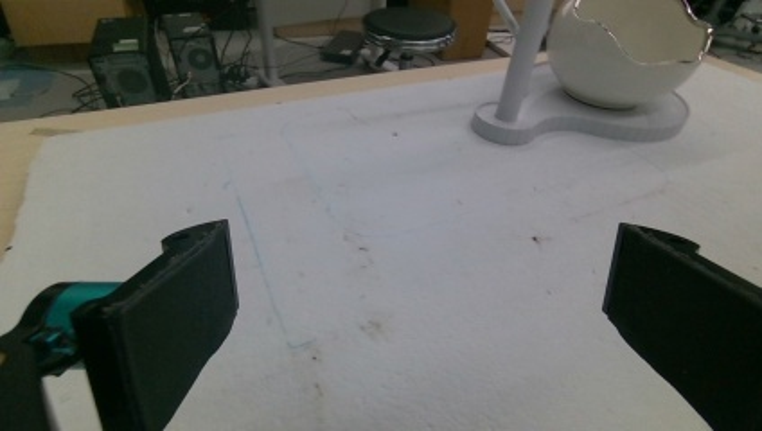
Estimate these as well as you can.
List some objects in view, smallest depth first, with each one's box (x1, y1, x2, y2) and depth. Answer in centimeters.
white ceramic bowl: [548, 0, 712, 110], 33.1 cm
white plastic stand: [471, 0, 690, 145], 38.3 cm
black round stool: [363, 7, 456, 70], 119.1 cm
black computer tower: [88, 18, 171, 108], 121.5 cm
black computer tower: [162, 13, 225, 99], 139.4 cm

